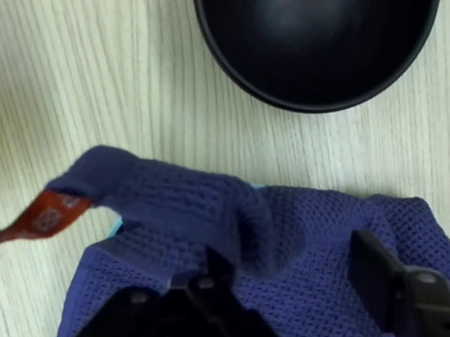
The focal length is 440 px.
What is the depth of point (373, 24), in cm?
25.3
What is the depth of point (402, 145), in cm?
28.9
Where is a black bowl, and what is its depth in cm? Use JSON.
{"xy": [314, 52], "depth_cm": 26.8}
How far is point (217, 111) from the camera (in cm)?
27.7
